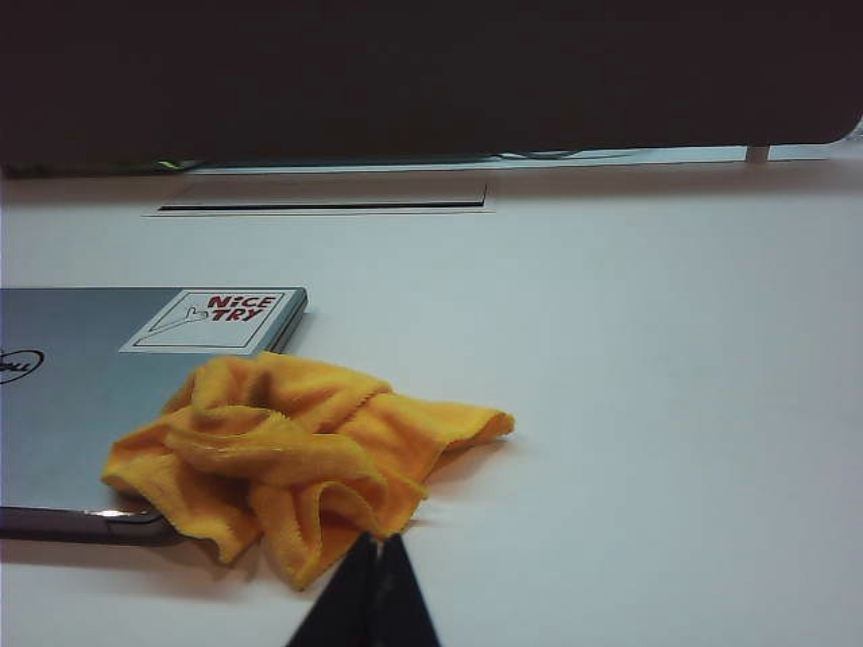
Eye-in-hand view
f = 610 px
Along the image's horizontal axis, which side of the dark oval logo do the jaws fall on?
right

Left or right: which way does the white sticker travel to reach the dark oval logo in this shot?
left

